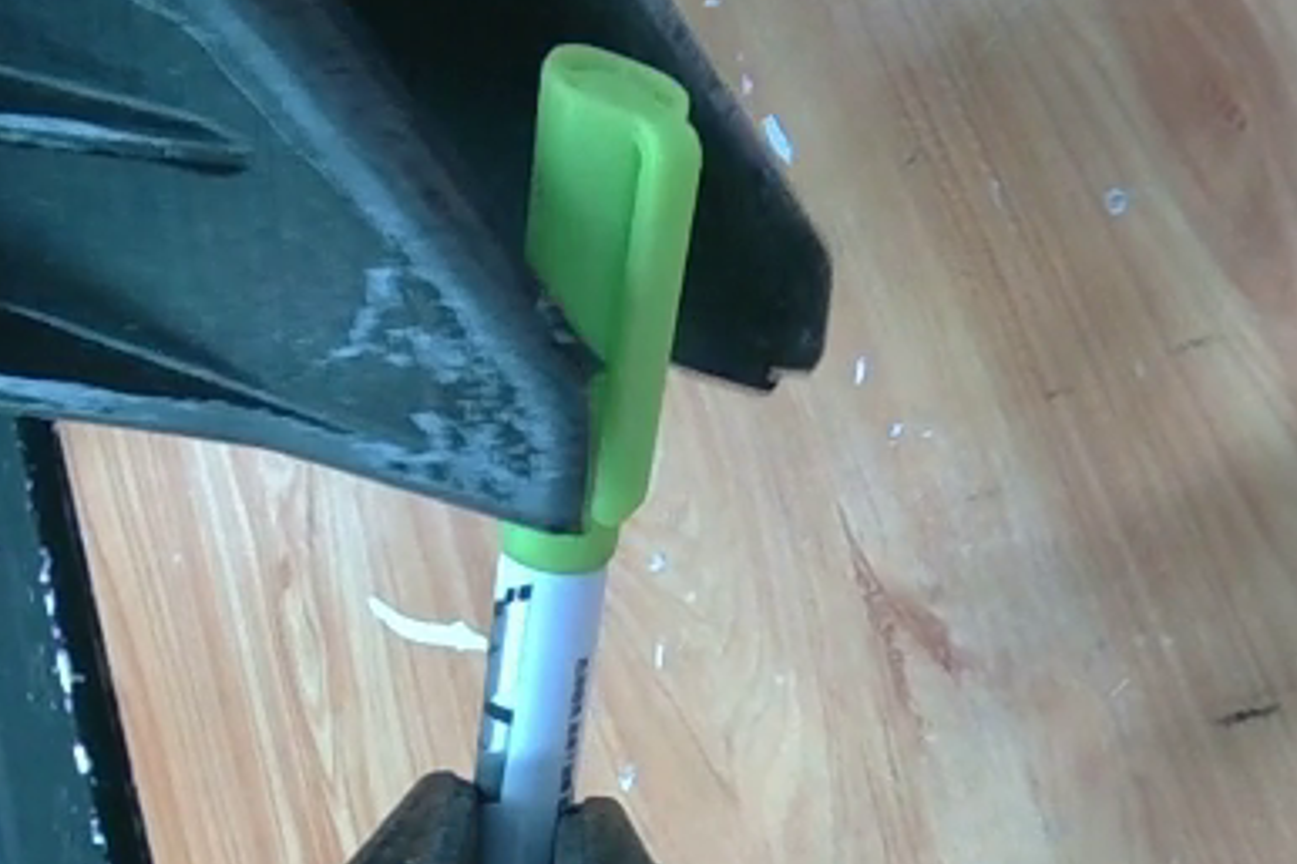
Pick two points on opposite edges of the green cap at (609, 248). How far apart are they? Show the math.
True size ≈ 4.1 cm
Edges: (580, 574), (626, 59)
Size in the image = √((626 − 580)² + (574 − 59)²) = 517 px
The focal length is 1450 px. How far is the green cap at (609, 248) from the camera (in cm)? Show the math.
Depth = focal length × true size ÷ size in the image = 1450 × 4.1 ÷ 517 = 11.5 cm
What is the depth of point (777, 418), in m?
0.213
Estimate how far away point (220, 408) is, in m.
0.121
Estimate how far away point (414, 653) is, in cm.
27.0
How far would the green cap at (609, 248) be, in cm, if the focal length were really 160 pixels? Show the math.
Depth = focal length × true size ÷ size in the image = 160 × 4.1 ÷ 517 = 1.3 cm
